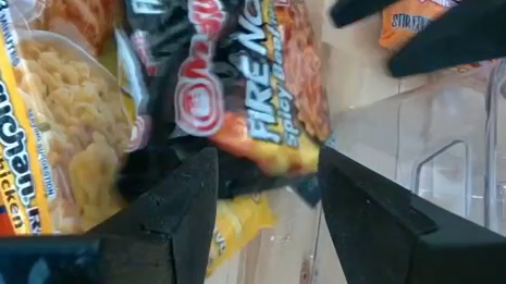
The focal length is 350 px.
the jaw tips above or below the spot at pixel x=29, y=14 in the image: Below.
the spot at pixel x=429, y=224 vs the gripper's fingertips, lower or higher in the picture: Lower.
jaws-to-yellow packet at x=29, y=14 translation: 3 inches to the left, 2 inches up and 1 inch forward.
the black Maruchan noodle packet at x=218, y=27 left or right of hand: Left.
